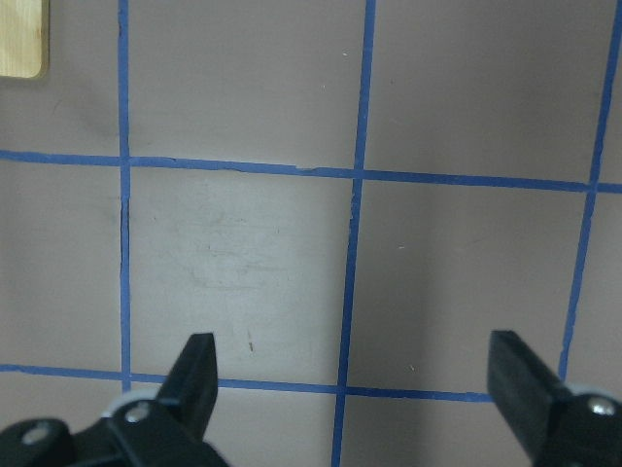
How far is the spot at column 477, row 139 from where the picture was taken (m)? Close to 0.456 m.
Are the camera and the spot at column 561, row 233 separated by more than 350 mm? yes
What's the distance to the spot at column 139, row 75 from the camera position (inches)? The depth is 17.7 in.
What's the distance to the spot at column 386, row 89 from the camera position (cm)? Looks like 44.9 cm.
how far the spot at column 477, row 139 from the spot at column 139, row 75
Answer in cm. I'd say 34.3 cm.
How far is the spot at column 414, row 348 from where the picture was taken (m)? 0.494 m.
